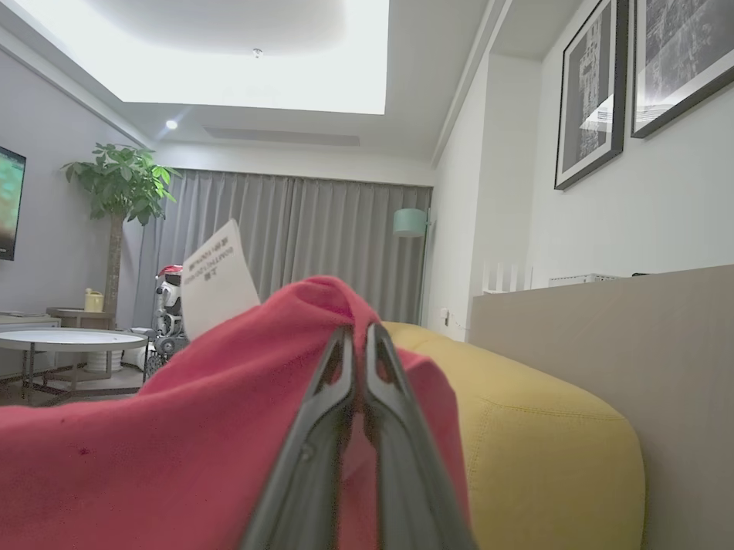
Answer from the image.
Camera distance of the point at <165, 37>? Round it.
Around 9ft

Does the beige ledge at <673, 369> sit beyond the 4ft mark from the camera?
No

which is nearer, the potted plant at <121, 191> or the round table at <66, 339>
The round table

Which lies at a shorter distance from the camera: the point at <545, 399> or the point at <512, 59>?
The point at <545, 399>

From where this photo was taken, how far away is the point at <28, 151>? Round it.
Around 9ft

